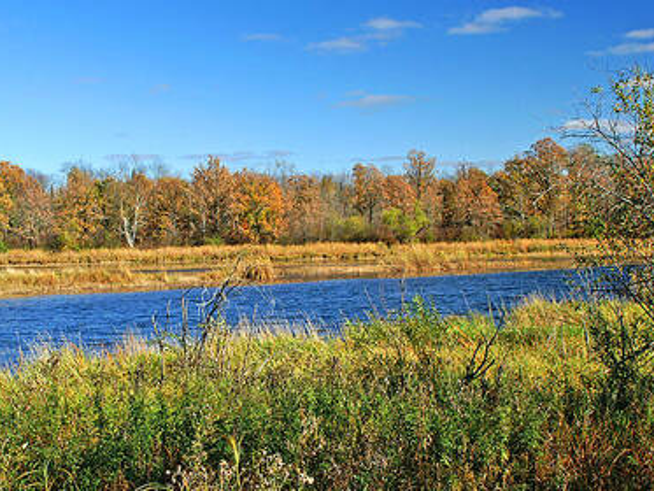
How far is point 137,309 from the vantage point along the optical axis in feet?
94.5

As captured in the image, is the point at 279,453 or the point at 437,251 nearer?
the point at 279,453

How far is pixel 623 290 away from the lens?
7245 mm

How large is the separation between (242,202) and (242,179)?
5345mm

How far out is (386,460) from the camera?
188 inches

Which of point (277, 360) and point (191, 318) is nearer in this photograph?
point (277, 360)

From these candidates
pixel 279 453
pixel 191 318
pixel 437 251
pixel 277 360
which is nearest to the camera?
pixel 279 453

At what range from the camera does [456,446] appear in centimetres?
488

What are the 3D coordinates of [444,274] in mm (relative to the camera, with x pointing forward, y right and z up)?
(44065, 6553, -1625)

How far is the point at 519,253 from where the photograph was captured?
56.3 metres

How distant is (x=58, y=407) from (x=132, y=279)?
114 feet

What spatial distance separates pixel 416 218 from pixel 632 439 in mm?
65432

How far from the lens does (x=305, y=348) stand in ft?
40.1

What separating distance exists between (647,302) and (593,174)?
1267 mm

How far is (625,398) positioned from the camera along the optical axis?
6.13 meters

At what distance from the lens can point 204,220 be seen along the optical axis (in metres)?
76.4

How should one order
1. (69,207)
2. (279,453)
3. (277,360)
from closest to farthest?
(279,453) → (277,360) → (69,207)

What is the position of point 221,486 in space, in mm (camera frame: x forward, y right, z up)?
(4199, -576, -1318)

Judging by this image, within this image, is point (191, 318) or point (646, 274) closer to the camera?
point (646, 274)

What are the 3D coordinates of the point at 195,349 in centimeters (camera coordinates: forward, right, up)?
(756, -130, -103)

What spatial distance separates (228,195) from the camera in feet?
246

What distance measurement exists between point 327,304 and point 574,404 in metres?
22.6

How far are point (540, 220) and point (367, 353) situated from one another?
57831 mm
